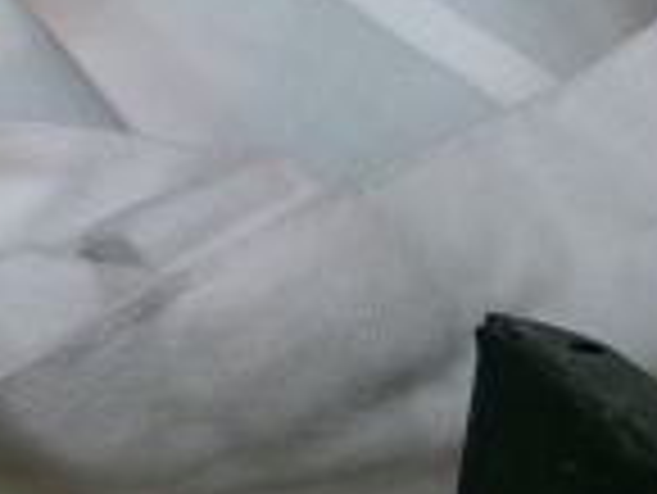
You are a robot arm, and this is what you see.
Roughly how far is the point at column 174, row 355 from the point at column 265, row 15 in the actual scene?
13.6cm
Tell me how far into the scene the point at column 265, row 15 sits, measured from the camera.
23.0cm
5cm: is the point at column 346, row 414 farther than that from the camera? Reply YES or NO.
YES
